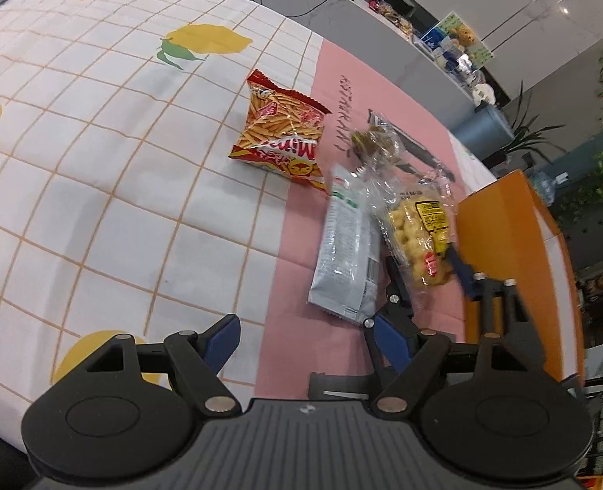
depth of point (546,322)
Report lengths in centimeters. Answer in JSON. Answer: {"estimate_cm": 19.7}
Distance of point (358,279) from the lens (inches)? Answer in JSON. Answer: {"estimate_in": 8.3}
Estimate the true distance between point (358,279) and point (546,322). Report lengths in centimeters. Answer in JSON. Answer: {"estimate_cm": 19.8}
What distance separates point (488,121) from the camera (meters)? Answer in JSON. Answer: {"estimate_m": 1.185}
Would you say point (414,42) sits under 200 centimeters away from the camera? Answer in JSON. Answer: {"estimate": true}
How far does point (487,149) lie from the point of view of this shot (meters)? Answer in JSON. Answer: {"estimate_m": 1.285}
